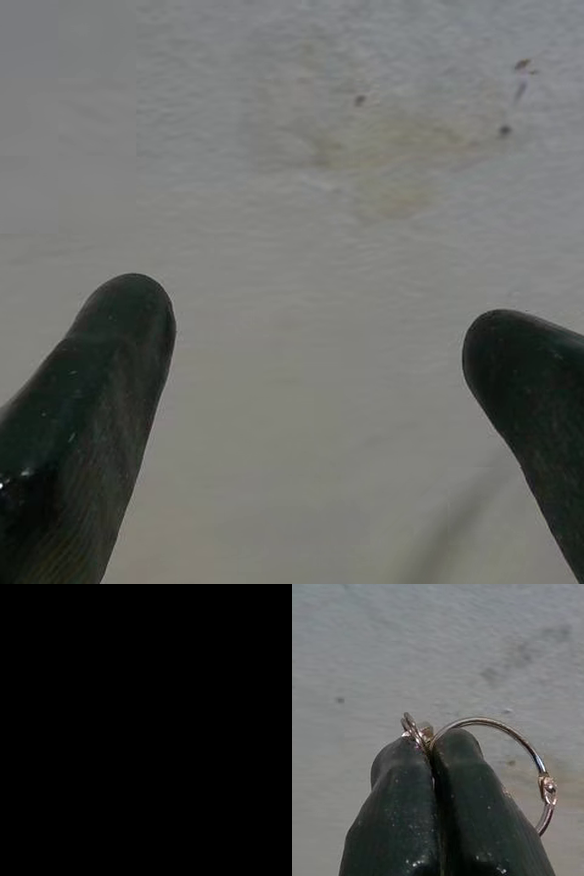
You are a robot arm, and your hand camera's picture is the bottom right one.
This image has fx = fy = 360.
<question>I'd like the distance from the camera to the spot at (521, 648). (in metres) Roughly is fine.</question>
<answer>0.19 m</answer>
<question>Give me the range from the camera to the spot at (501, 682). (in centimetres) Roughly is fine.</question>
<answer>20 cm</answer>
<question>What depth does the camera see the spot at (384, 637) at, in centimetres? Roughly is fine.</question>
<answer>20 cm</answer>
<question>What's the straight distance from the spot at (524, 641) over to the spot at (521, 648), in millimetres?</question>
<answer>4 mm</answer>
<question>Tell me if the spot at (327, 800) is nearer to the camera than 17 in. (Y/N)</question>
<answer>Y</answer>
